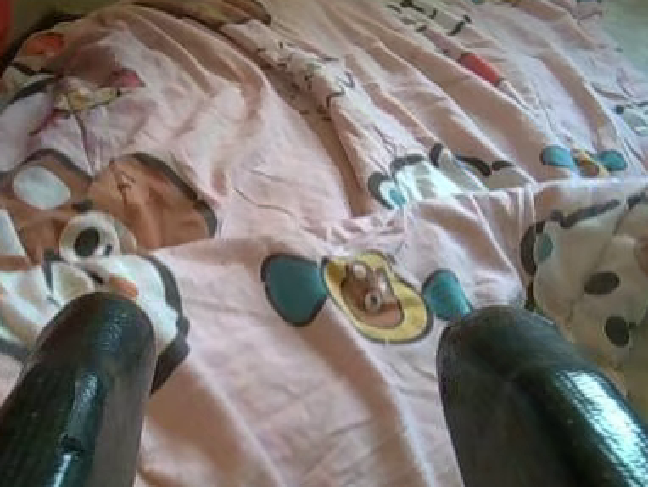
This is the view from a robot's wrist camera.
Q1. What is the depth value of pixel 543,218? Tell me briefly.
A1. The distance between the lens and pixel 543,218 is 52.7 cm.

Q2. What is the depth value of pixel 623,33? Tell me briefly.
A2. The distance between the lens and pixel 623,33 is 117.3 cm.

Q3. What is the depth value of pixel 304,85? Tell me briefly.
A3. The distance between the lens and pixel 304,85 is 68.2 cm.

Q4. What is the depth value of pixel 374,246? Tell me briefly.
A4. The distance between the lens and pixel 374,246 is 46.2 cm.

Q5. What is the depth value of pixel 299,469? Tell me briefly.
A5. The distance between the lens and pixel 299,469 is 32.3 cm.

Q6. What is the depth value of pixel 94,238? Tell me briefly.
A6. The distance between the lens and pixel 94,238 is 44.1 cm.

